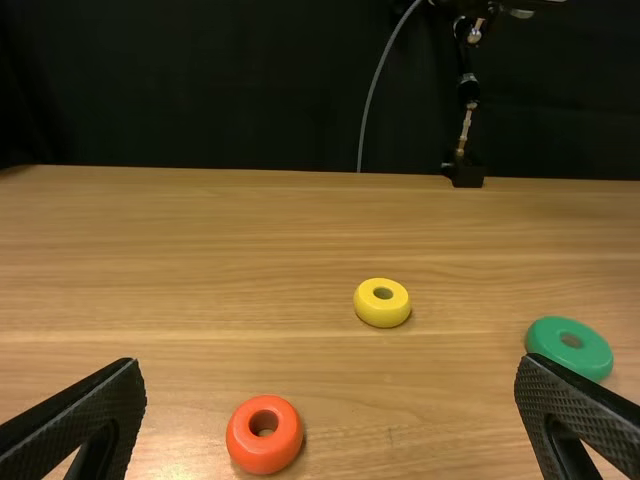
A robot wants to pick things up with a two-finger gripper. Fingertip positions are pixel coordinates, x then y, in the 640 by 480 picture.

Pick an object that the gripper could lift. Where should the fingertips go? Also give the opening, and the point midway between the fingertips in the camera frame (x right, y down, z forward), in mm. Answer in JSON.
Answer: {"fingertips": [[340, 300], [421, 316]], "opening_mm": 69, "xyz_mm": [48, 60, 332]}

